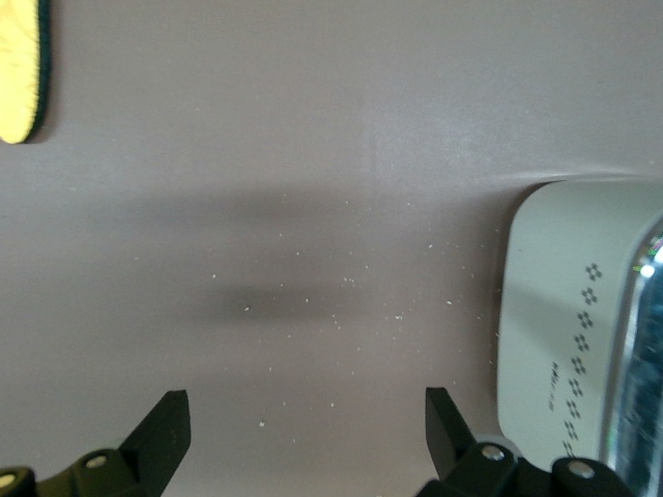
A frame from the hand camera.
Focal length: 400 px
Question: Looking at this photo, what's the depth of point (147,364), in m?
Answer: Point (147,364) appears at a camera distance of 0.396 m.

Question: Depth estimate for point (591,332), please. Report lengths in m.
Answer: The distance from the camera to point (591,332) is 0.206 m.

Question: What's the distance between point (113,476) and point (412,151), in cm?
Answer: The real-world distance between point (113,476) and point (412,151) is approximately 30.9 cm.

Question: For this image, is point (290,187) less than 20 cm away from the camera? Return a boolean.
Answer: False

